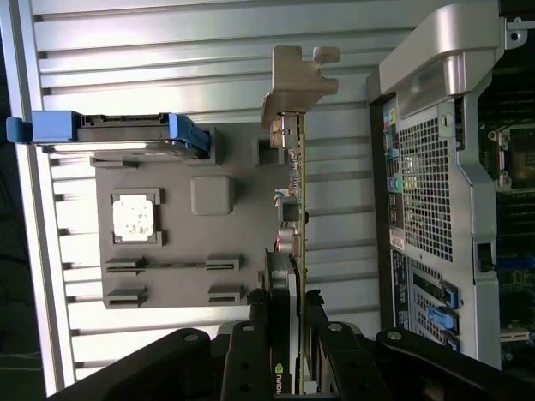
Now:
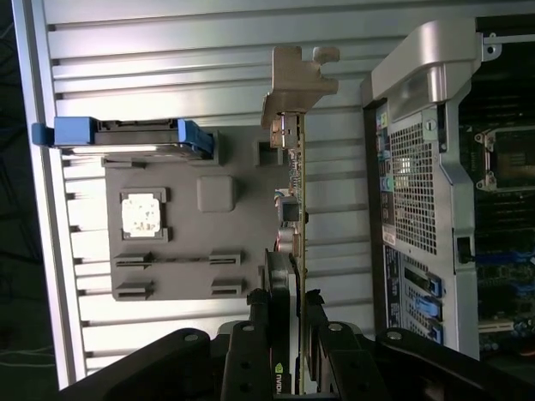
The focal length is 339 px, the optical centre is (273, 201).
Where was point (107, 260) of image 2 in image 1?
[98, 266]
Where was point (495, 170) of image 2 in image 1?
[510, 170]
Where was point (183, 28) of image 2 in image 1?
[178, 19]
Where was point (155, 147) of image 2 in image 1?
[145, 145]
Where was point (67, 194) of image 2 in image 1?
[55, 195]
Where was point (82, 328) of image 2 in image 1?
[72, 337]
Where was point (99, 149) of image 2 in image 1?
[84, 146]
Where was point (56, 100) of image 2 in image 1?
[43, 96]
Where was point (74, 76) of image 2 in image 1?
[62, 70]
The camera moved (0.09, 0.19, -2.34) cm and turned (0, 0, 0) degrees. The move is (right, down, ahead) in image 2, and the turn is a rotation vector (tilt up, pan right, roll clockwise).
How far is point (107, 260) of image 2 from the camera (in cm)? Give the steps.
Same point in image 1: (98, 266)
Lens distortion: small
Without the rotation = (98, 266) rotated by (0, 0, 0) degrees = (98, 266)
Shift in x = 98 − 107 = -9 px, too small to triangulate
Estimated depth ≈ 41.6 cm
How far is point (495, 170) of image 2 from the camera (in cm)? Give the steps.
Same point in image 1: (510, 170)
Lens distortion: small
Without the rotation = (510, 170) rotated by (0, 0, 0) degrees = (510, 170)
Shift in x = 510 − 495 = 15 px
Pixels from centre = 510 − 273 = 237 px
Depth = (focal length × move right − pixels from centre × move ahead) / shift = (339 × 0.09 − 237 × (-2.34)) / 15 = (30.51 − (-554.58)) / 15 = 585.09 / 15 = 39.0 cm
